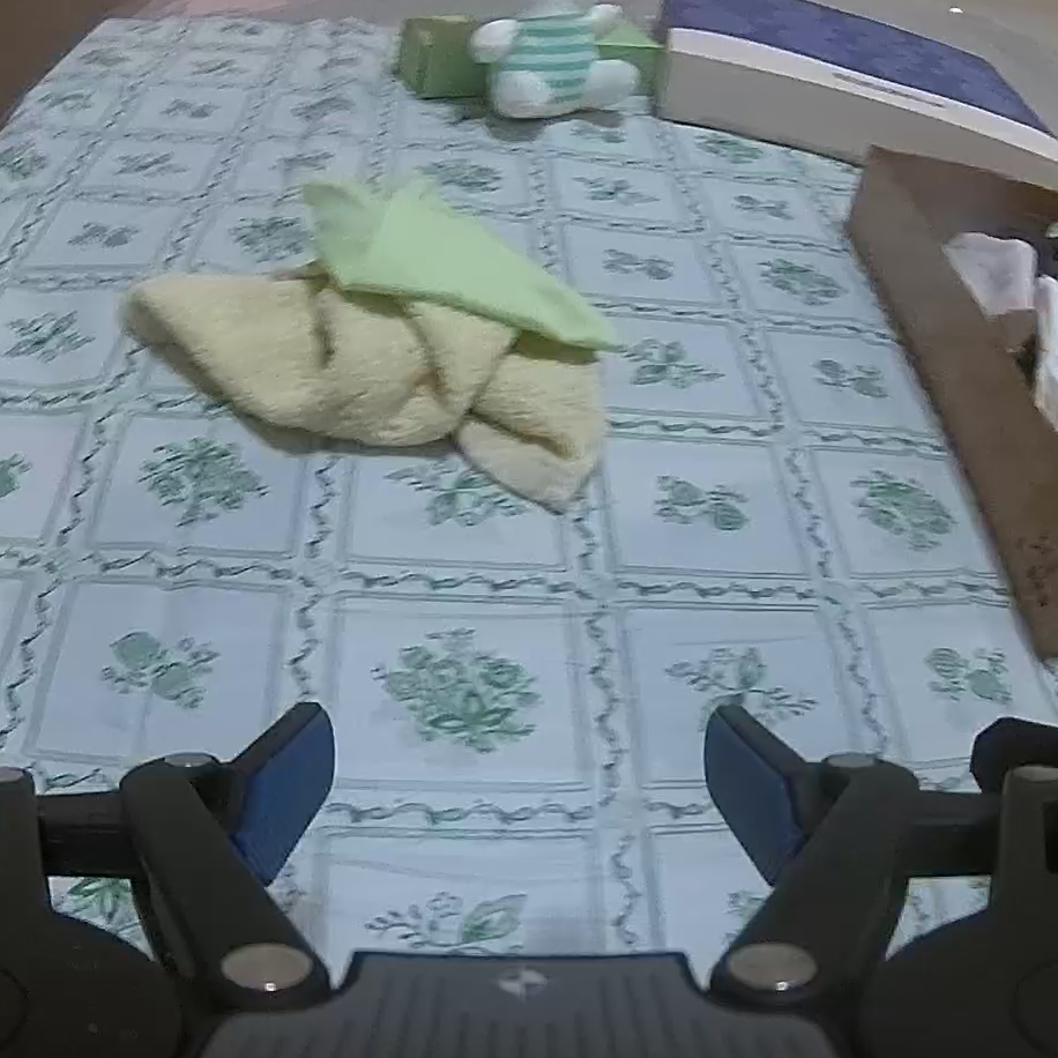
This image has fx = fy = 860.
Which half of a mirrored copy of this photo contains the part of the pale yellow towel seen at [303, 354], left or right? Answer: right
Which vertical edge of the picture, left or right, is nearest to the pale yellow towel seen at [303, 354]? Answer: left
